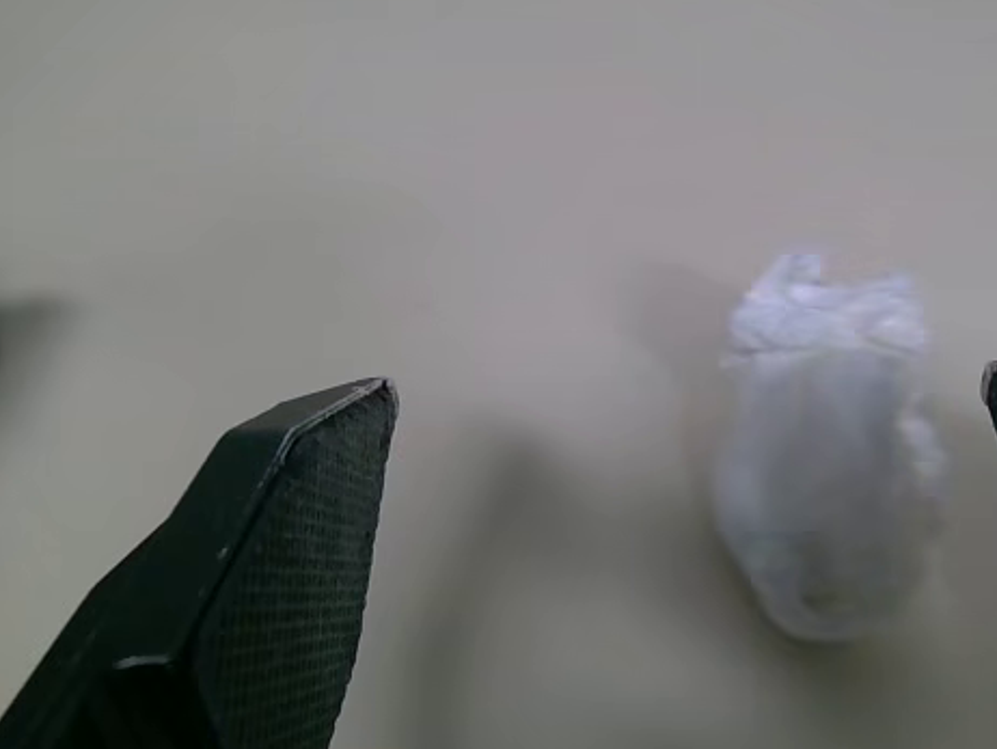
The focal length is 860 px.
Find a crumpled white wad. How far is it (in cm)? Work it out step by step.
Location: (827, 467)
Opposite edges: (813, 639), (847, 283)
Size in pixels = sqrt((847 - 813)^2 + (639 - 283)^2) = 358 px
True size: about 4.9 cm
Distance from the camera = focal length * true size / size in pixels = 860 * 4.9 / 358 = 11.8 cm
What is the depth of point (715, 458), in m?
0.129
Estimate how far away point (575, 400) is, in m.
0.140
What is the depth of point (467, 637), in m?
0.110
